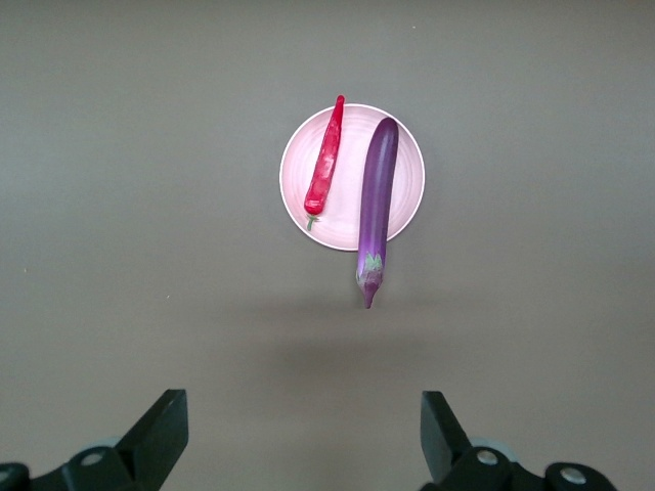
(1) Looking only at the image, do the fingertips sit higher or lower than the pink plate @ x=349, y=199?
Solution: lower
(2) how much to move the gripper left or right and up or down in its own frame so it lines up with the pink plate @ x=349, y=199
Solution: 3.6 centimetres right, then 9.8 centimetres up
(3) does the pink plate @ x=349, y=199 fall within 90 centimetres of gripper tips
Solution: yep
